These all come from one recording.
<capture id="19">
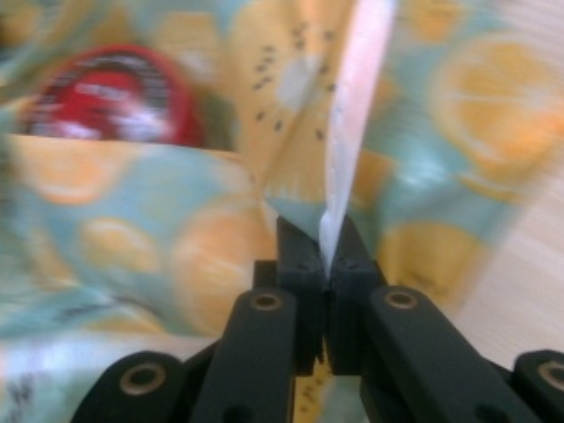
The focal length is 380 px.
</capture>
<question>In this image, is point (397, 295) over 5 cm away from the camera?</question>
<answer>Yes</answer>
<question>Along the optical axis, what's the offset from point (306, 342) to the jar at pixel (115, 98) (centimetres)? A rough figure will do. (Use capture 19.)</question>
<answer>6 cm</answer>
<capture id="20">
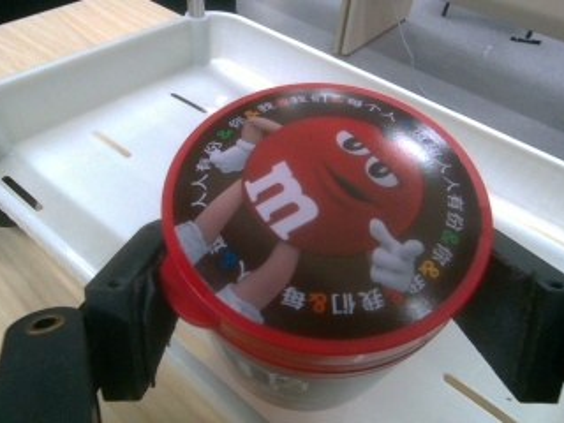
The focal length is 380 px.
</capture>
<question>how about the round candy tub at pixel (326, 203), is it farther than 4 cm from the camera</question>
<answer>Yes</answer>
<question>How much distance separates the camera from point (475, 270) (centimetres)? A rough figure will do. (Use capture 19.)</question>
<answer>17 cm</answer>
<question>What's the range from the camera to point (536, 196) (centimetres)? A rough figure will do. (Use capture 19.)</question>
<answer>17 cm</answer>
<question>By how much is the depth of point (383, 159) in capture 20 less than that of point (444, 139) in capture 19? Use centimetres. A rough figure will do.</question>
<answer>9 cm</answer>
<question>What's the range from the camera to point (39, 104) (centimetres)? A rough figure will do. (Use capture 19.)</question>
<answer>14 cm</answer>
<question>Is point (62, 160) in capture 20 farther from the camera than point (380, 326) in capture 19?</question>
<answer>Yes</answer>
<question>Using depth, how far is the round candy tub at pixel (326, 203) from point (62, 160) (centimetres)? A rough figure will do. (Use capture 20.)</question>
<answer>20 cm</answer>
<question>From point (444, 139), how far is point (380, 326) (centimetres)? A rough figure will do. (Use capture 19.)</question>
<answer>13 cm</answer>
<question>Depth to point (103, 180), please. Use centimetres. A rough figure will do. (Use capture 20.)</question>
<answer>21 cm</answer>
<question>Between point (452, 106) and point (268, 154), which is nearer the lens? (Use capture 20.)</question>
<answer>Point (268, 154)</answer>
